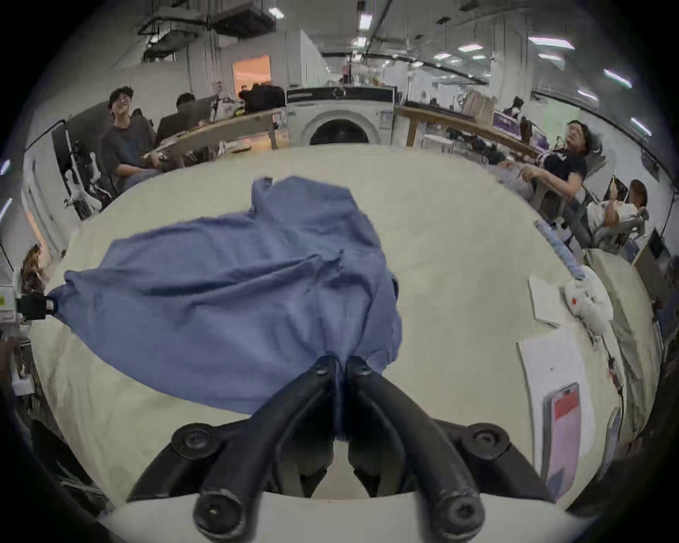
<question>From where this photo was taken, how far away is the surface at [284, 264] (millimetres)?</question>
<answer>209 millimetres</answer>
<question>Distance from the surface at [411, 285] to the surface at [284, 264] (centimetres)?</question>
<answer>14.8 centimetres</answer>
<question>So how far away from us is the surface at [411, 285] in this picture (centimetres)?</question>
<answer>23.2 centimetres</answer>
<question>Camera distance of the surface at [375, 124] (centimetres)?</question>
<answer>90.0 centimetres</answer>
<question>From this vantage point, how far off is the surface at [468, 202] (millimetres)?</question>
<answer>397 millimetres</answer>
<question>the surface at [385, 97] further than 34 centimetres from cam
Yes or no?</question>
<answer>yes</answer>
